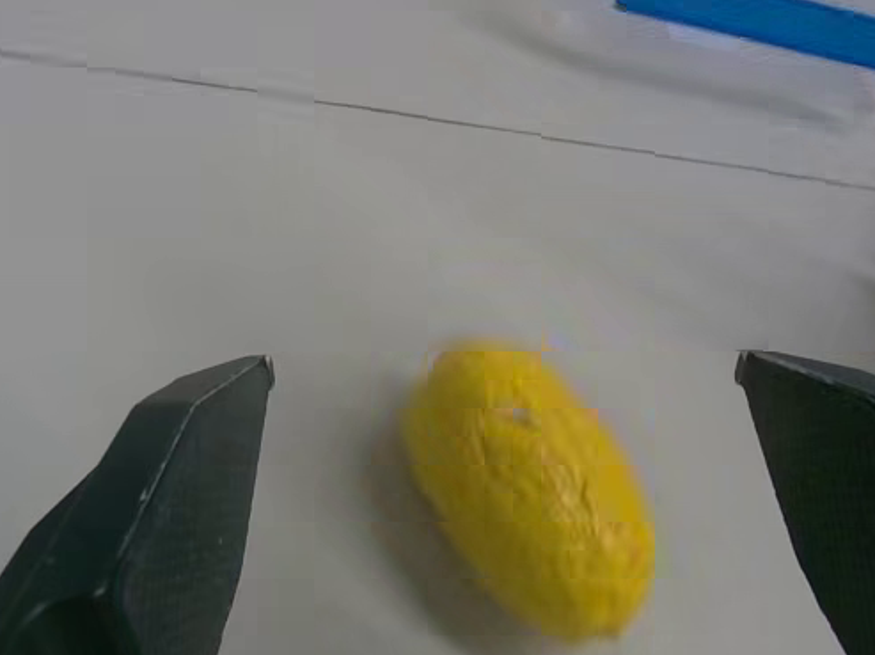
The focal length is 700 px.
How much length does the yellow fruit have? Answer: ~7.0 centimeters
Looking at this photo, what's the depth of the yellow fruit? Answer: ~14.5 centimeters
Looking at the yellow fruit, how wide is it? Answer: ~4.2 centimeters
